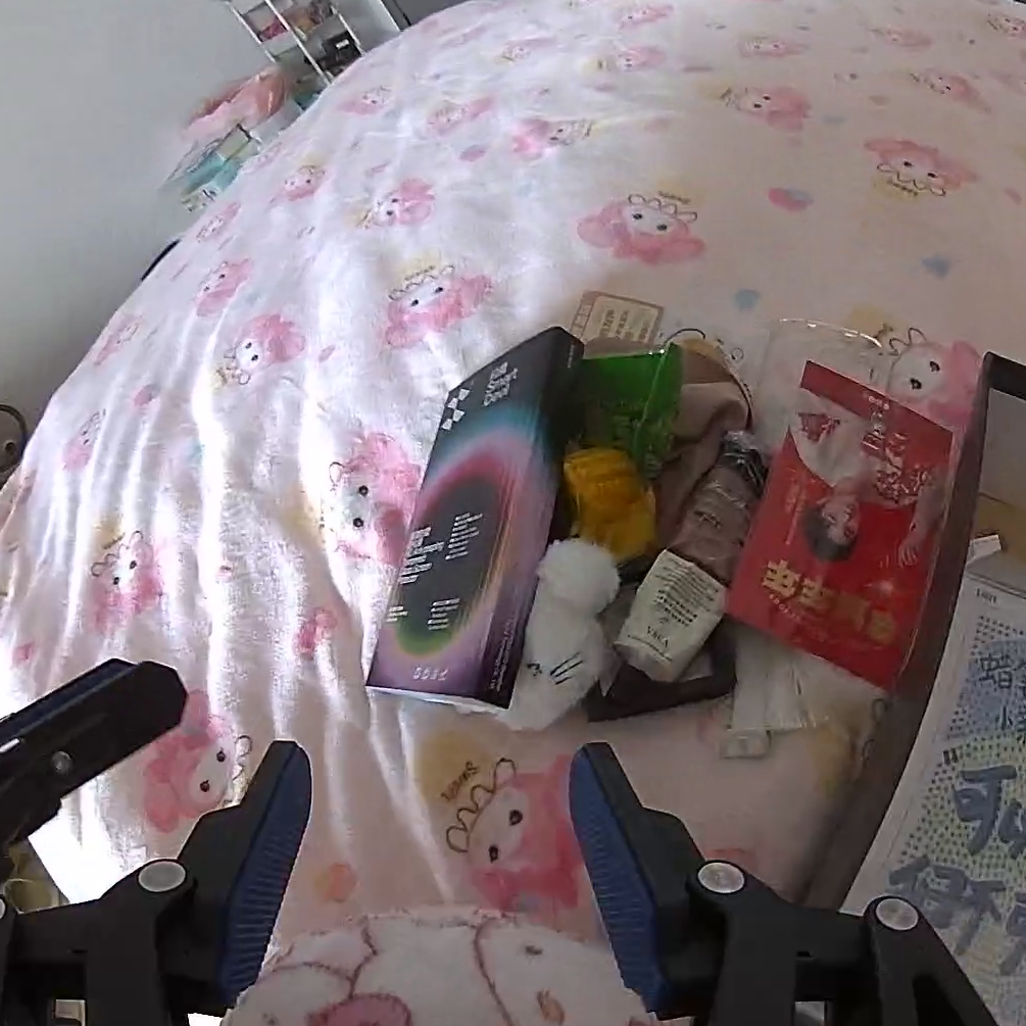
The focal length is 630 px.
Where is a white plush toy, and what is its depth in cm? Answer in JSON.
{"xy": [577, 582], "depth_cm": 23.5}
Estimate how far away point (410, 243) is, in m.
0.447
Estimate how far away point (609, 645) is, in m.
0.241
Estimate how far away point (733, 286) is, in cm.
30.2
